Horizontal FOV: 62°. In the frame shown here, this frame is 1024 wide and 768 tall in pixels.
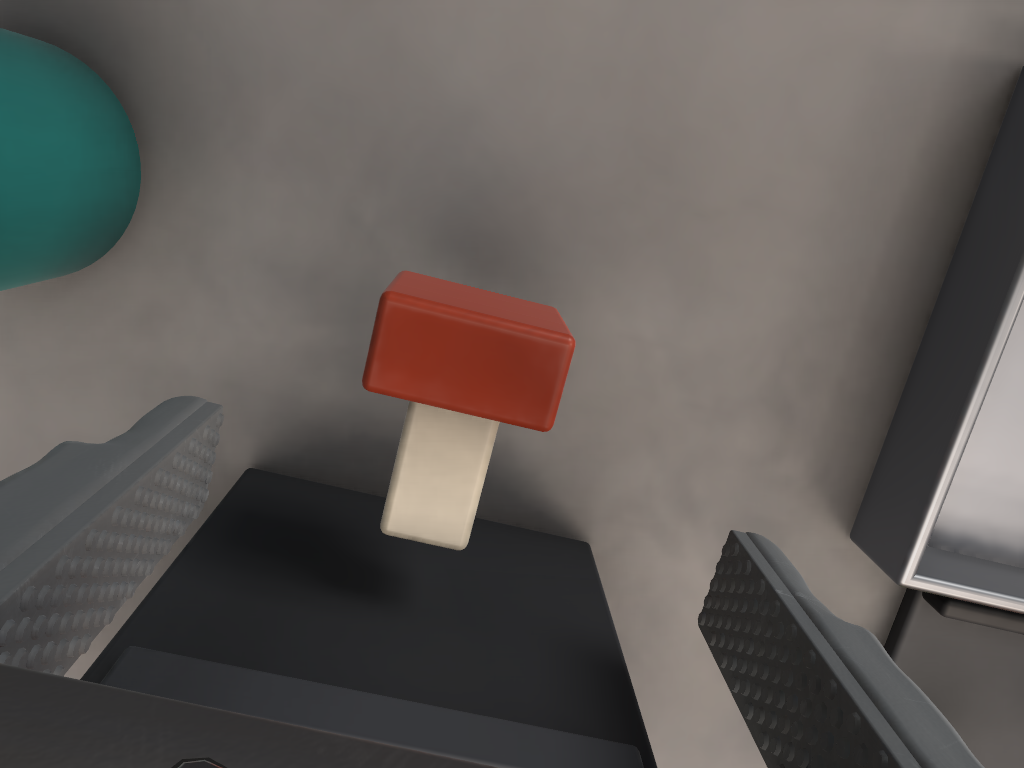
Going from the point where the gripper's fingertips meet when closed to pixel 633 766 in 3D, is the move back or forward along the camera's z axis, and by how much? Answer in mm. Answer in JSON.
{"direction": "back", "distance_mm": 23}

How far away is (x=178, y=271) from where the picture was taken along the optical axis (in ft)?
0.81

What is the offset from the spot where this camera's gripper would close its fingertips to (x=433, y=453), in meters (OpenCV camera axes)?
(-0.008, -0.014, 0.000)

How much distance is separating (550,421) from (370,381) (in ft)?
0.12

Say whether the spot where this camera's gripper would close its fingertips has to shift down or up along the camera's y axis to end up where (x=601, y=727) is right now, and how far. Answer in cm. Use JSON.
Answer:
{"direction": "down", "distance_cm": 4.2}

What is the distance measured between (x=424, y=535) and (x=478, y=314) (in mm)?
53

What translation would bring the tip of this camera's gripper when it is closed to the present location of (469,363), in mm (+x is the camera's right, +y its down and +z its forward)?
(0, -33, -15)

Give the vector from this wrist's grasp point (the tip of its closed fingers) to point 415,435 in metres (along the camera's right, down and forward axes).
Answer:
(-0.012, -0.018, -0.001)

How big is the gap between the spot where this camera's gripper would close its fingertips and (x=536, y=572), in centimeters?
6.2

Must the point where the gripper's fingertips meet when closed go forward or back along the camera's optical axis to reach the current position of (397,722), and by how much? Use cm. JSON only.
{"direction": "back", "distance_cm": 2.8}

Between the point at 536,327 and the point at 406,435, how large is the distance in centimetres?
3.8

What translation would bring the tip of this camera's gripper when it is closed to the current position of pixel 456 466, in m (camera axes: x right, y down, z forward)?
(-0.003, -0.011, 0.001)

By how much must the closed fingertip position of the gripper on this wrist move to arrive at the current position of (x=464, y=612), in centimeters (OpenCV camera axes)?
(-0.3, 2.7, 2.3)

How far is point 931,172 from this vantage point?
247mm

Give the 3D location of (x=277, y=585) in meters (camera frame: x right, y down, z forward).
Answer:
(-0.054, 0.047, 0.197)

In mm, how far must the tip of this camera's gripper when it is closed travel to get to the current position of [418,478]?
14

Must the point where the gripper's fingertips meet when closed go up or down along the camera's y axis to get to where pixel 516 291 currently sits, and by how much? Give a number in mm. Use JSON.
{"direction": "up", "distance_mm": 56}

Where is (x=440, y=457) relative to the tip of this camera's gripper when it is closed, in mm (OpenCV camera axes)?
(-7, -13, 0)

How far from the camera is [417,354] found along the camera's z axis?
0.551 feet

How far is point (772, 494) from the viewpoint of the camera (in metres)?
0.27
